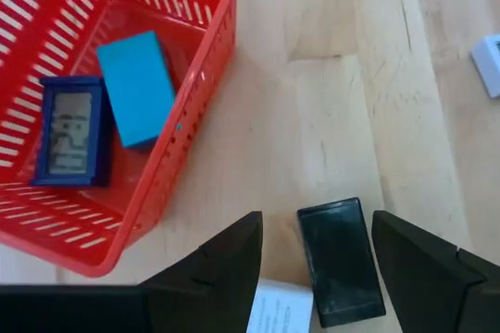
How much further along its pointing direction must the tool tip go to reach the level of the teal block at pixel (137,88)?
0.070 m

Camera view: the teal block at pixel (137,88) left or right of the gripper?
left

how about the black flat block at pixel (341,264), up or down from the tool axis in the gripper cam?
down

how far in front of the tool tip is the black flat block at pixel (341,264), along the approach
0.028 m

Relative to the gripper, how far over to the left or right is the black flat block at pixel (341,264)?
right by 0.014 m

